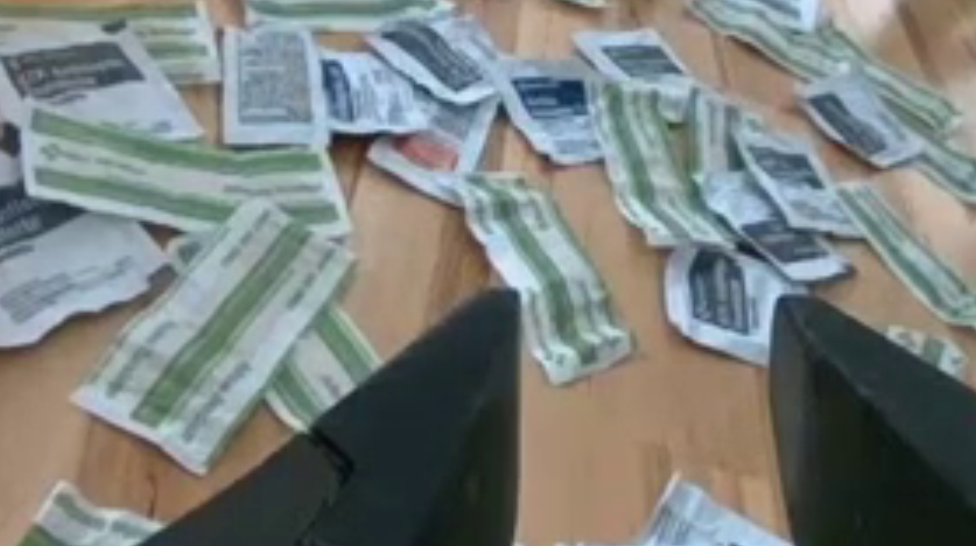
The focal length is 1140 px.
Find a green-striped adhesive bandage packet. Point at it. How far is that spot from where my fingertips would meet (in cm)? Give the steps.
Where the fingertips would meet: at (655, 365), depth: about 11.0 cm
Green-striped adhesive bandage packet: at (180, 379), depth: about 26.9 cm
Forward = object depth - fingertip depth = 26.9 - 11.0 = 15.9 cm
Right of the fingertips: about -9.8 cm
Down from the fingertips: about 3.2 cm
Total distance = sqrt(forward^2 + right^2 + down^2) = sqrt(15.9^2 + (-9.8)^2 + 3.2^2) = 18.9 cm
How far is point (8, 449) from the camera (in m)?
0.241
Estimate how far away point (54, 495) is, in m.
0.236
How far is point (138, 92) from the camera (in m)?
0.338
